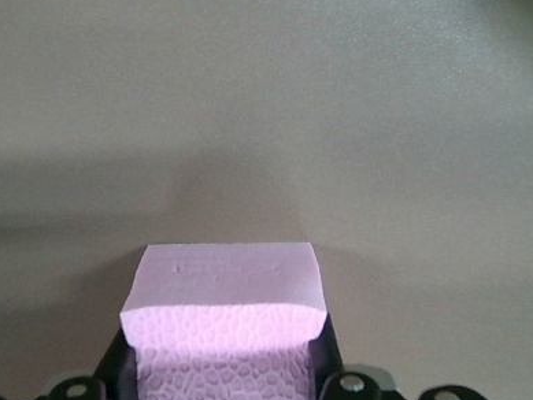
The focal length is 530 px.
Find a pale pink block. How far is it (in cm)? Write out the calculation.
Pixel: (221, 318)
Endpoints: (137, 358), (307, 358)
Span in the image = 307 - 137 = 170 px
Physical span ≈ 4.4 cm
Distance = focal length * physical span / span in the image = 530 * 4.4 / 170 = 13.7 cm
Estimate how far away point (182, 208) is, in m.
0.20
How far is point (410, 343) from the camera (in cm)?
20.1
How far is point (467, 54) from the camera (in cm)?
18.8
